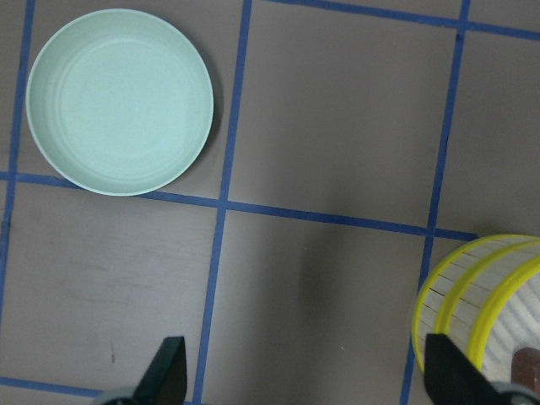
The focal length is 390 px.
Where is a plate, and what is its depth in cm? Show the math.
Location: (117, 101)
Opposite edges: (25, 102), (213, 102)
Apparent size = 213 − 25 = 188 px
Real size ≈ 20.1 cm
Depth = focal length × real size / apparent size = 390 × 20.1 / 188 = 41.7 cm
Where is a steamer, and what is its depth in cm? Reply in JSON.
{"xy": [480, 303], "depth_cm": 34.5}
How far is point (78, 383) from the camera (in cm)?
45.5
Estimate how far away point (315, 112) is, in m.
0.447
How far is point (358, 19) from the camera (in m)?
0.444
